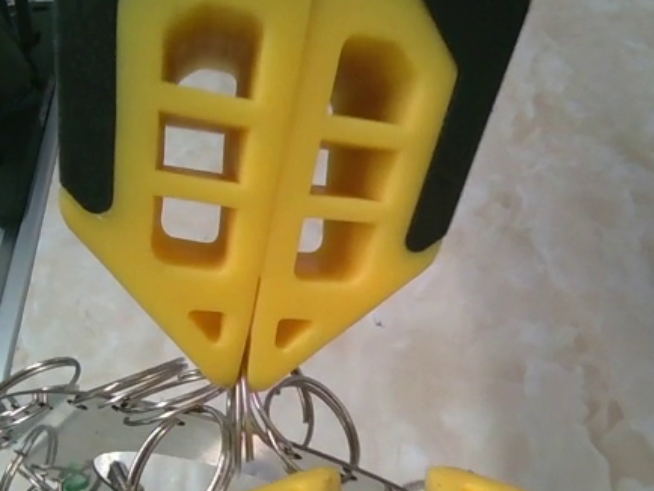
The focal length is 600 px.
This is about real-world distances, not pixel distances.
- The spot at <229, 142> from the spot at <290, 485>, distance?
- 4.8 cm.
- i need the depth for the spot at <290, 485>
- 8.2 cm.
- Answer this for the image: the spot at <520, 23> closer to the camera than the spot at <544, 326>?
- Yes.
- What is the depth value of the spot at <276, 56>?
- 6.9 cm.
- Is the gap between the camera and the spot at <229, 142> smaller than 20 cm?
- Yes.
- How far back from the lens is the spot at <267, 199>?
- 7.7 cm.
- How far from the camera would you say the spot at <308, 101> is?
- 7.3 cm.
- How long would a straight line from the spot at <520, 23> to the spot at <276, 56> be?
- 3.0 cm.
